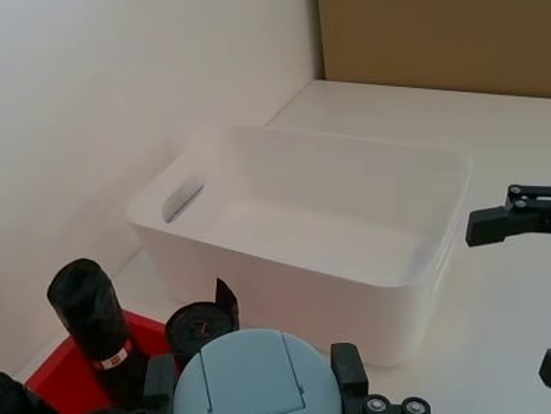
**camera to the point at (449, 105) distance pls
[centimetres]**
85

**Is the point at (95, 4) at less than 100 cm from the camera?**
Yep.

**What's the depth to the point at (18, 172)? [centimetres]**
49

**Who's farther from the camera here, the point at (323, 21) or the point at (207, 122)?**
point at (323, 21)

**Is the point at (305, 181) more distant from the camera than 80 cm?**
Nope.

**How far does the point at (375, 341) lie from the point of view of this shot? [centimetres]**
46

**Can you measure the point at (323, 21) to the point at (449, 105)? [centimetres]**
25

